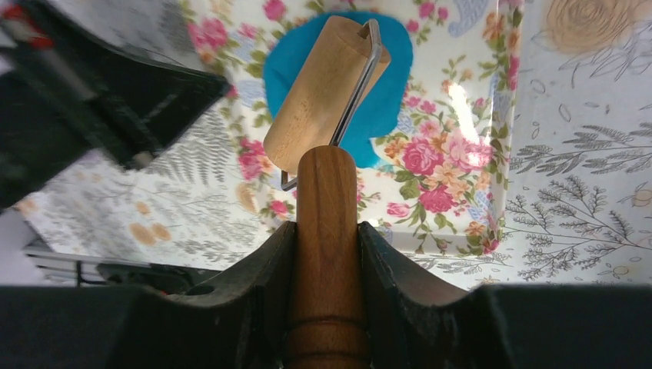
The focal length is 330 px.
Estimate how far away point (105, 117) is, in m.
0.19
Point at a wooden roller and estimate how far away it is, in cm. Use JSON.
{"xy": [302, 130], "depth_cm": 19.7}
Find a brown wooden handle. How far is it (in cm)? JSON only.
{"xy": [327, 340], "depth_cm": 9.9}
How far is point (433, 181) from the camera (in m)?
0.26
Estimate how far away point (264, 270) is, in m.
0.09
